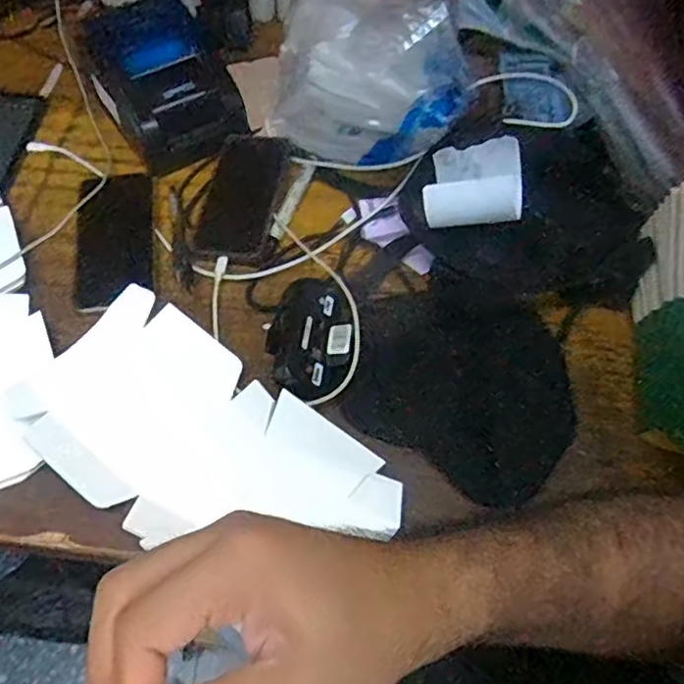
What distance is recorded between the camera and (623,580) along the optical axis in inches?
13.60

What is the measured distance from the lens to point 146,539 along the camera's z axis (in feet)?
1.54

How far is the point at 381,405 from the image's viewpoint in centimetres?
56.3

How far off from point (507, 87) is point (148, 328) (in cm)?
43.2

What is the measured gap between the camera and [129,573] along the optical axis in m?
0.24

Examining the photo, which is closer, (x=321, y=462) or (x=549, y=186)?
(x=321, y=462)

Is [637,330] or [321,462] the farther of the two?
[637,330]

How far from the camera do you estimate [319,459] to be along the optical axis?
52.0 cm

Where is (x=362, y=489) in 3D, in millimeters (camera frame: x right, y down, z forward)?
(16, 120, 506)

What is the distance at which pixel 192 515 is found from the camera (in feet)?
1.64

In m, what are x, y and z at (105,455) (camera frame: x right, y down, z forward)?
(-0.197, 0.094, 0.506)

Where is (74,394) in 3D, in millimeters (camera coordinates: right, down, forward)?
(-232, 46, 528)

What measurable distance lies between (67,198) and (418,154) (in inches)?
14.81

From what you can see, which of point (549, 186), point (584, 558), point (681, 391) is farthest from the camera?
point (549, 186)

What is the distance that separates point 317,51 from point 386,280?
226mm

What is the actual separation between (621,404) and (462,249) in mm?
204

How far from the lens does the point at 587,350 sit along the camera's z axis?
59.7 cm

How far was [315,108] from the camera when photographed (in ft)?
1.92

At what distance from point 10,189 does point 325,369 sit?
0.42m

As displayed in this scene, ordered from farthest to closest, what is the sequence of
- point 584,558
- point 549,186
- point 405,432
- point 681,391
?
point 549,186
point 405,432
point 681,391
point 584,558

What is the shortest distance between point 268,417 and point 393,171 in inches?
12.00

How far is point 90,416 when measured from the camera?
1.706 ft

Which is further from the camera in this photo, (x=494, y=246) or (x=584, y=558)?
(x=494, y=246)
